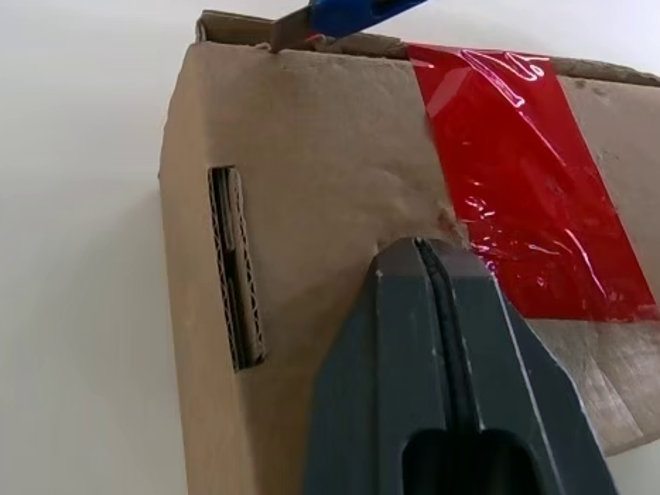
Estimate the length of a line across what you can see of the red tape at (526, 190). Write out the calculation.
Real size ≈ 6.9 cm
Edge pixels: (465, 50), (582, 318)
Size in pixels = √((582 - 465)² + (318 - 50)²) = 292 px
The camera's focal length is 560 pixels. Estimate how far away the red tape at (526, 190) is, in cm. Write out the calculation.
Distance = focal length · real size / size in pixels = 560 · 6.9 / 292 = 13.2 cm
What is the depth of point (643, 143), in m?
0.148
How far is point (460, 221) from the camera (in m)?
0.112
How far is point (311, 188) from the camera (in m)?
0.102
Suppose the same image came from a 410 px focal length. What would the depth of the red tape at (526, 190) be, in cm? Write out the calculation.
Distance = focal length · real size / size in pixels = 410 · 6.9 / 292 = 9.7 cm
